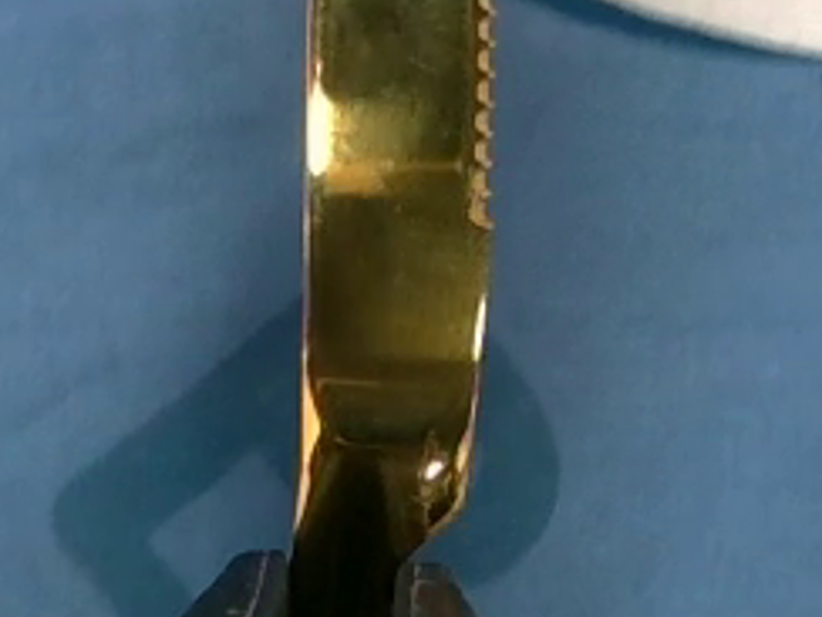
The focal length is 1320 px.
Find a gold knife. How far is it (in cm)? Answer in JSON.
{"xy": [395, 112], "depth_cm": 12.2}
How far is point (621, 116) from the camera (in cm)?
15.8
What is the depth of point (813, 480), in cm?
17.1
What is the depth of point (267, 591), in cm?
13.0
